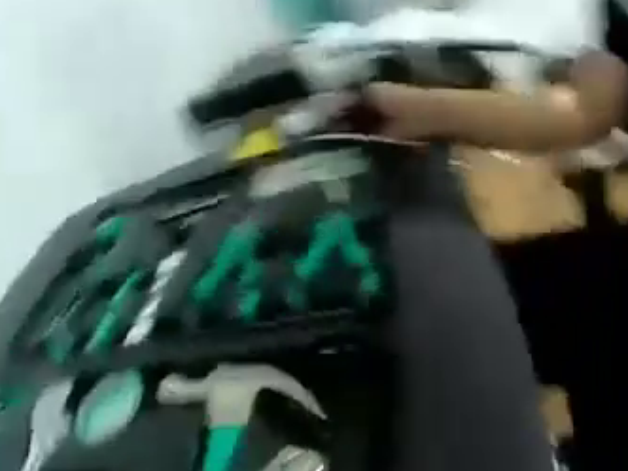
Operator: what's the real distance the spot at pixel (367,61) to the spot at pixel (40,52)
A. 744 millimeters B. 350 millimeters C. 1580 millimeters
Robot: A.
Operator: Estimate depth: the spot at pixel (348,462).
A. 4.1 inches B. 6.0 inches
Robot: B.
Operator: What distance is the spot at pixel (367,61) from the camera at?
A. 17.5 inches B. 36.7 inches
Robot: A.
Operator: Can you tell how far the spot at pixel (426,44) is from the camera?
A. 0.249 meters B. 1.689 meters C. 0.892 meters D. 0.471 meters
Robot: D.
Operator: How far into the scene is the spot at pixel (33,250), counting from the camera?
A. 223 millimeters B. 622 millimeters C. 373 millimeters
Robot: B.
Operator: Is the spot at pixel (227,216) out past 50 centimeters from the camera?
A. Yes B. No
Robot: B.
